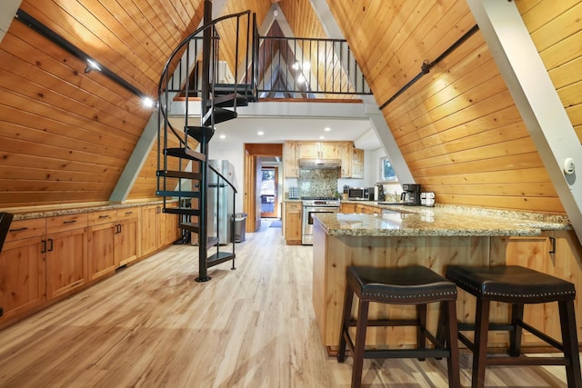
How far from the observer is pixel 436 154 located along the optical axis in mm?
2650

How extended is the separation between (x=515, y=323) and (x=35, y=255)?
3.68m

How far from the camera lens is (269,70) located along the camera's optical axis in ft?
25.8

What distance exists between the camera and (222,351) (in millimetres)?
1681

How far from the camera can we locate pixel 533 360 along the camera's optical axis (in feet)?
4.07

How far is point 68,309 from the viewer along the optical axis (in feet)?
7.30

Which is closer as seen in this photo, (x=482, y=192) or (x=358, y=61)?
(x=482, y=192)

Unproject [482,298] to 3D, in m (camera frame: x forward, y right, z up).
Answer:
(1.24, 0.97, -0.53)

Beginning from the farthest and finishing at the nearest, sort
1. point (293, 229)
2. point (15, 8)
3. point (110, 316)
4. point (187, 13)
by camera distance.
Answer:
point (293, 229) > point (187, 13) > point (110, 316) > point (15, 8)

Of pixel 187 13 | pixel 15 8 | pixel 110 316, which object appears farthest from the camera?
pixel 187 13

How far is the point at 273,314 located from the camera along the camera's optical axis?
218cm

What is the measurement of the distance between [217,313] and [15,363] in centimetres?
125

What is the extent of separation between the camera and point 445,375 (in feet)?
4.90

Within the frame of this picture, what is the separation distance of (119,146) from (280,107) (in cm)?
217

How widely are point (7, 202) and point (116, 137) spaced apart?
115 centimetres

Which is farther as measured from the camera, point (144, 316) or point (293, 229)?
point (293, 229)

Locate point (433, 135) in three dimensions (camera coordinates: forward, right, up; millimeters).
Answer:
(2518, 1462, 598)

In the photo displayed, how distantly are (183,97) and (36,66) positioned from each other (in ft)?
6.12

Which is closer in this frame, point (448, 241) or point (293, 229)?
point (448, 241)

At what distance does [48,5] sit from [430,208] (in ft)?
12.4

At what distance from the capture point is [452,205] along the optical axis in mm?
2756

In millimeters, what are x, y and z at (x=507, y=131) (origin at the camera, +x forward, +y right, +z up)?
(1775, 1571, 454)

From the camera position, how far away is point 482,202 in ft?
7.63
